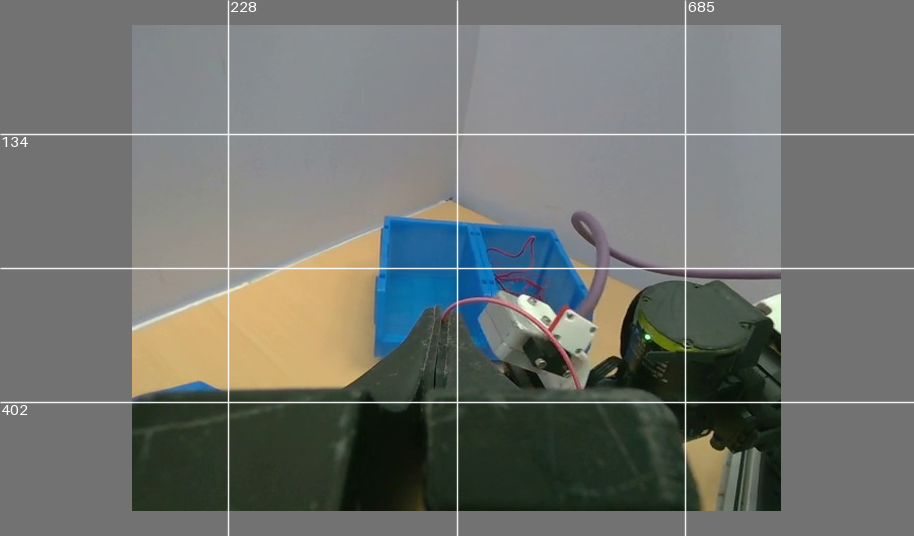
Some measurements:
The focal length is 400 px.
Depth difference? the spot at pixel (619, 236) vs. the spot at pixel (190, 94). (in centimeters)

35.6 cm

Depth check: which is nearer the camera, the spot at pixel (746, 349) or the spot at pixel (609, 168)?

the spot at pixel (746, 349)

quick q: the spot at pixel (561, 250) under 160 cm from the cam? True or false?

true

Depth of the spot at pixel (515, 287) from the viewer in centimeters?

74.3 cm

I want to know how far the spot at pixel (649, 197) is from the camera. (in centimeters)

75.9 cm

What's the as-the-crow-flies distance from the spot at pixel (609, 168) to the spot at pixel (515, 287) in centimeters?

30.6 cm

